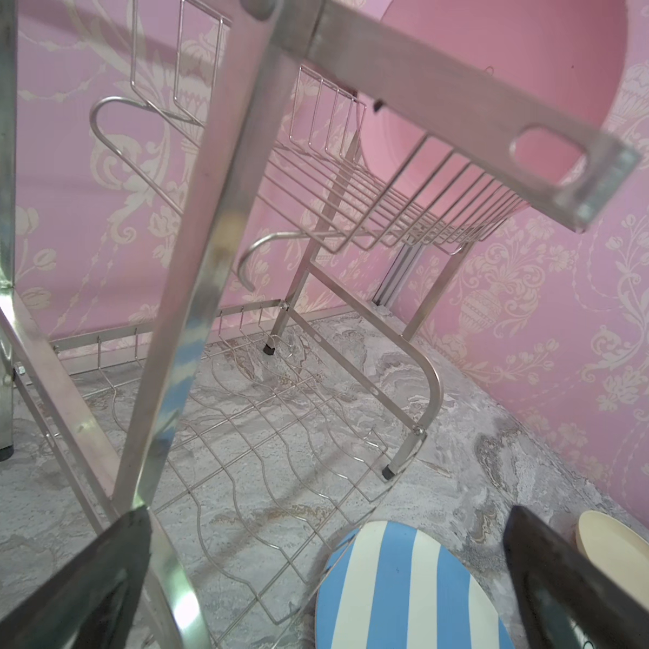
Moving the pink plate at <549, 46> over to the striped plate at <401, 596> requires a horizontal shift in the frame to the left.
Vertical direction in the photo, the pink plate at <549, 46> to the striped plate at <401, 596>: down.
